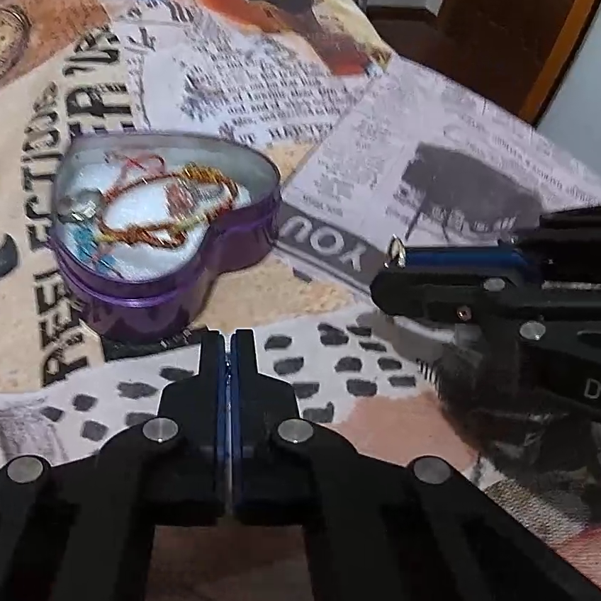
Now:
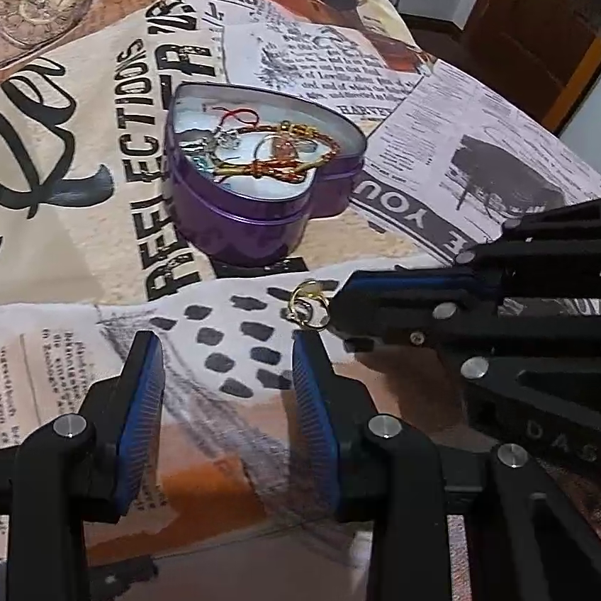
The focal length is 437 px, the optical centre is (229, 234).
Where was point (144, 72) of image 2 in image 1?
[53, 123]
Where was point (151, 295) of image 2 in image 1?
[45, 381]
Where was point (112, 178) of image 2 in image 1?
[16, 248]
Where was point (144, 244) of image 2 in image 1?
[44, 321]
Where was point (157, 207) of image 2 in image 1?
[58, 278]
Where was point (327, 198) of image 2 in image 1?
[234, 252]
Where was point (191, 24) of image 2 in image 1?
[113, 57]
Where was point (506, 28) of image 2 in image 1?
[481, 9]
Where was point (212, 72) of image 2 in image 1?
[128, 111]
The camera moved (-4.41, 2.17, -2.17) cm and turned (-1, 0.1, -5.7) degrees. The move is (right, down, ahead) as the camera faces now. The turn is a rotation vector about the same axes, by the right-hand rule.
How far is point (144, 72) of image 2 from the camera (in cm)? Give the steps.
Same point in image 1: (53, 123)
Lens distortion: too large to triangulate
Depth by eye ≈ 25.9 cm
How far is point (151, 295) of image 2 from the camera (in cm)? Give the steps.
Same point in image 1: (45, 381)
Lens distortion: too large to triangulate
Depth by eye ≈ 17.1 cm
